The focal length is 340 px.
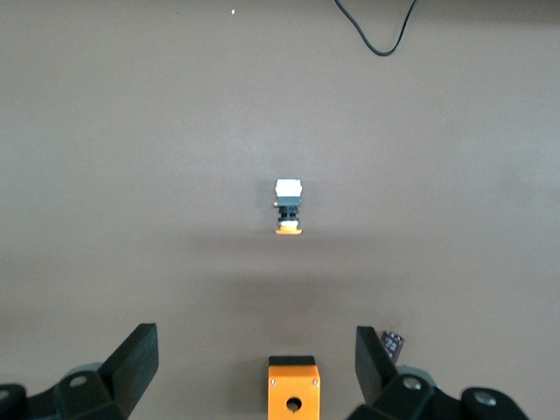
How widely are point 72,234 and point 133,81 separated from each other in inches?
9.61

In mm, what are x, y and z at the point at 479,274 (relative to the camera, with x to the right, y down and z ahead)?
(308, 99, 526)

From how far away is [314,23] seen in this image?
0.49m

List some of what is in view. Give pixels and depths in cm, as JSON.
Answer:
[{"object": "small black ribbed block", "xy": [394, 344], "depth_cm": 50.3}, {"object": "orange cube", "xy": [294, 392], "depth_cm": 46.4}]

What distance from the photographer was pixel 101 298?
1.670 ft

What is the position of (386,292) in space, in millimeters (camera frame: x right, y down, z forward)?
(161, 126, 523)

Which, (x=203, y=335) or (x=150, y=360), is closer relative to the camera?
(x=150, y=360)

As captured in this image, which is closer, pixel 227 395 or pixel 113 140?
pixel 113 140

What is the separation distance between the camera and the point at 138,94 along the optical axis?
0.49 metres

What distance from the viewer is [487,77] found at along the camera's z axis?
507 millimetres

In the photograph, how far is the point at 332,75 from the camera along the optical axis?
49.9cm

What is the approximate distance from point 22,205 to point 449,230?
0.64 meters

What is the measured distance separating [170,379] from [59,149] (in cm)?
38.4

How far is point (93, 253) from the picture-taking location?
504 mm

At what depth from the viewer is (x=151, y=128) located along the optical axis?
0.49m

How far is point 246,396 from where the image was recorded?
527 mm

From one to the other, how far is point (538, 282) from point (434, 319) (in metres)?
0.18

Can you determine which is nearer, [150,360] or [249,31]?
[150,360]
